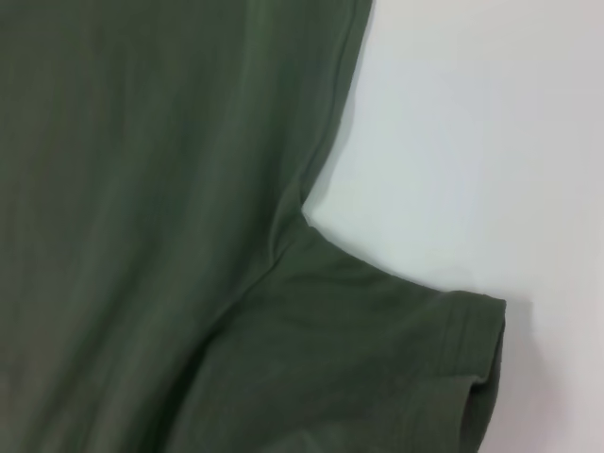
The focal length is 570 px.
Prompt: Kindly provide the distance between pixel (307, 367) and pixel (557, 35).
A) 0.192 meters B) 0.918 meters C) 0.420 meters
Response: A

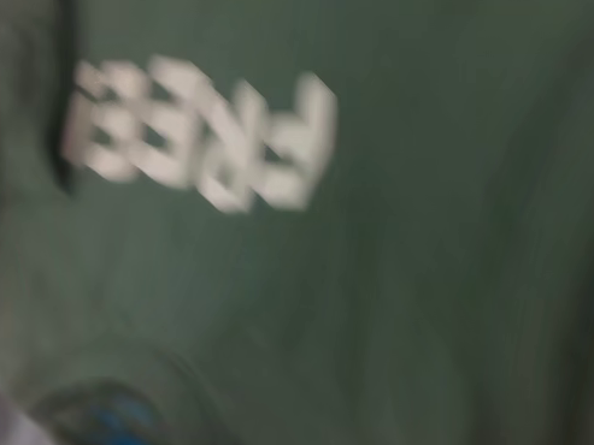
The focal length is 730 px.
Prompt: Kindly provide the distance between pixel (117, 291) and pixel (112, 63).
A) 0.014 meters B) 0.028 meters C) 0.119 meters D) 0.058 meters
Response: C

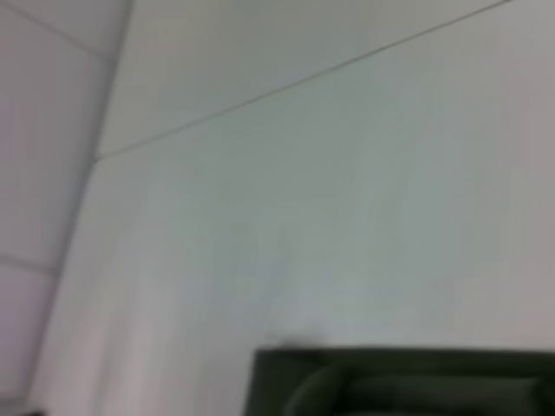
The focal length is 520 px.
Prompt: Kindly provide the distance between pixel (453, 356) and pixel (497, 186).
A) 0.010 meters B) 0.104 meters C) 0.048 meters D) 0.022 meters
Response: B

